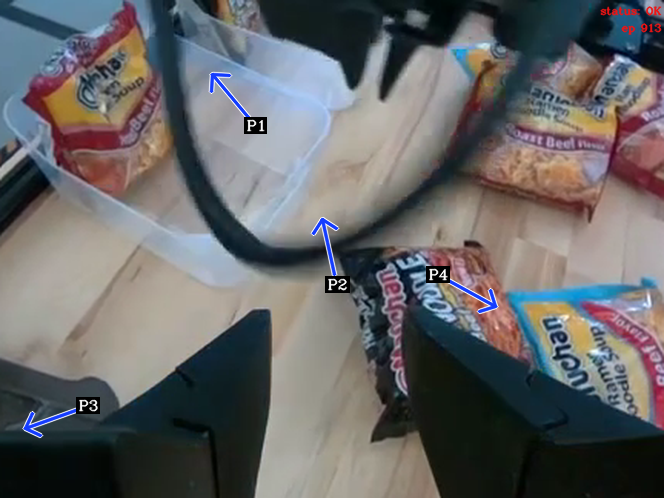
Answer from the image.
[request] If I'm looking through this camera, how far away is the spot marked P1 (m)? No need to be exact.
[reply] It's about 0.48 metres away.
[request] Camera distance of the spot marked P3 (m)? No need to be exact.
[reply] The camera is 0.29 metres from the spot marked P3.
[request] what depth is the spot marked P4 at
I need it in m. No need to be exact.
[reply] Around 0.34 metres.
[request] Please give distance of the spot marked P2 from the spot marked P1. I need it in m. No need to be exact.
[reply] ~0.20 metres
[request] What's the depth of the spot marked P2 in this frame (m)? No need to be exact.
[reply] The camera is 0.41 metres from the spot marked P2.
